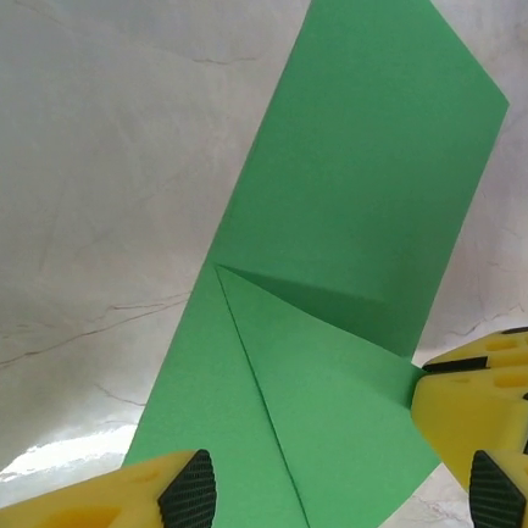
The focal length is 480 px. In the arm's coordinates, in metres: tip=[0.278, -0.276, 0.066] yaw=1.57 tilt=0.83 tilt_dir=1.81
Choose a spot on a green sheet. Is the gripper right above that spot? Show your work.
Green sheet: at (288, 377)
Where the gripper would land: (205, 395)
Gap right in the picture ≈ 0.027 m
Gap up in the picture ≈ -0.003 m
Picture right, in the arm's axes = (cos(yaw), sin(yaw)) = (cos(1.57), sin(1.57)) = (0.001, 1.000)
Picture up, in the arm's axes = (-sin(yaw), cos(yaw)) = (-1.000, 0.001)
Move = gap right * picture right + gap up * picture up = 0.027 * (0.001, 1.000) + (-0.003) * (-1.000, 0.001) = (0.003, 0.027) m
Goal = tip + move = (0.278, -0.276) + (0.003, 0.027) = (0.281, -0.249) m
Distance to move = sqrt(0.003^2 + 0.027^2) = 0.027 m
Lined up (within 0.02 m)? 0.027 >= 0.02, so no
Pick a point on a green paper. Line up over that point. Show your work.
Green paper: at (337, 390)
Where the gripper would land: (205, 395)
Gap right in the picture ≈ 0.044 m
Gap up in the picture ≈ -0.013 m
Picture right, in the arm's axes = (cos(yaw), sin(yaw)) = (cos(1.57), sin(1.57)) = (0.001, 1.000)
Picture up, in the arm's axes = (-sin(yaw), cos(yaw)) = (-1.000, 0.001)
Move = gap right * picture right + gap up * picture up = 0.044 * (0.001, 1.000) + (-0.013) * (-1.000, 0.001) = (0.013, 0.044) m
Goal = tip + move = (0.278, -0.276) + (0.013, 0.044) = (0.291, -0.232) m
Distance to move = sqrt(0.013^2 + 0.044^2) = 0.046 m
Lined up before the move (within 0.02 m)? 0.046 >= 0.02, so no
